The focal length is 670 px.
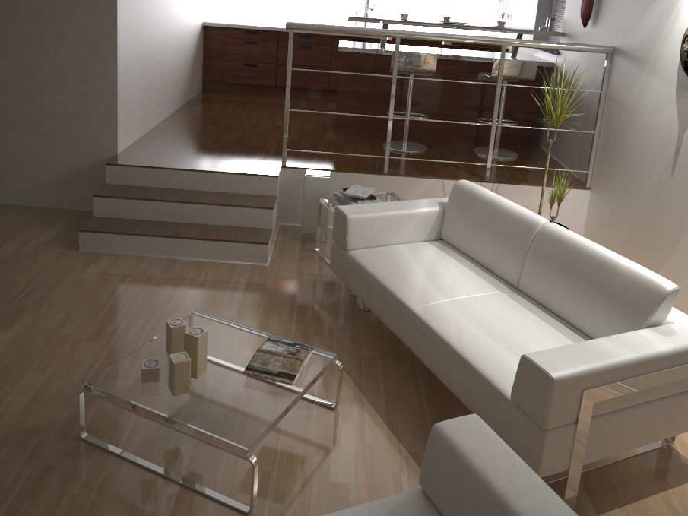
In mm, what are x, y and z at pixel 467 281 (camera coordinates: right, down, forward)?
(609, 111, 3368)

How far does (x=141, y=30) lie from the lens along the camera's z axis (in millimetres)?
5014

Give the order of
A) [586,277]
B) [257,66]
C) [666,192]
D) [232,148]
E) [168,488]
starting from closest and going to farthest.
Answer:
[168,488]
[586,277]
[666,192]
[232,148]
[257,66]

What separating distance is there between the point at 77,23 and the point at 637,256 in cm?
403

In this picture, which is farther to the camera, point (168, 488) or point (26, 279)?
point (26, 279)

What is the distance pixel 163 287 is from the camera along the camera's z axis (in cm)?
395

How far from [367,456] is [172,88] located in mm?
4508

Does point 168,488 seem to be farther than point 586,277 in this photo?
No

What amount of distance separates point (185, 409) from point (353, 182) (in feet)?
8.82

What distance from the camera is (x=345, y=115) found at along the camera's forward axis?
19.6 feet

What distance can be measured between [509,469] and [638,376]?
88cm

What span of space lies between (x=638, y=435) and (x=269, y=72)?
5909 millimetres

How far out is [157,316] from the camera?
364 cm

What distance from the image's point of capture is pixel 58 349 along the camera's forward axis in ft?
10.8

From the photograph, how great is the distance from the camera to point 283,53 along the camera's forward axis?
7.37 metres

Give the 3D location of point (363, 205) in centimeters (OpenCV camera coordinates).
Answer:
(11, -30, 377)

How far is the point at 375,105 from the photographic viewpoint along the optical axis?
19.5ft

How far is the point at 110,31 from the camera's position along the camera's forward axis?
14.7ft

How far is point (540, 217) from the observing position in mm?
3301

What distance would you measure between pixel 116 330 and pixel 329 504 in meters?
1.53

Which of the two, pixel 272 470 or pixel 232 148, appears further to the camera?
pixel 232 148

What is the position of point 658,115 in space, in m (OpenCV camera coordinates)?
(1.89, -0.85, 3.90)

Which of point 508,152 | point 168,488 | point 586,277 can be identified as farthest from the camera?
point 508,152
